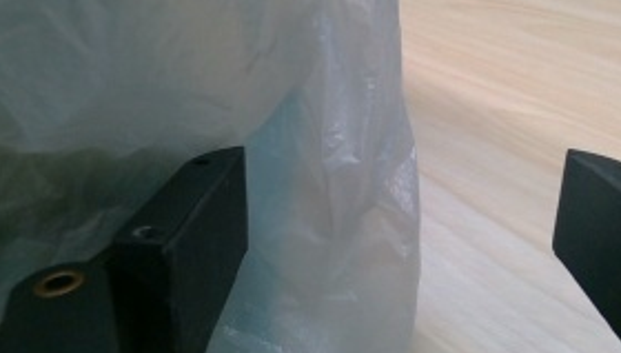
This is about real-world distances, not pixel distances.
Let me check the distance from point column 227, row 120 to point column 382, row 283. 91 mm
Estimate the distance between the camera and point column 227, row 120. 100 mm
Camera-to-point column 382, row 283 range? 165 mm
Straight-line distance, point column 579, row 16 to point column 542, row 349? 188 mm
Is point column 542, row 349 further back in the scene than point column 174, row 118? Yes
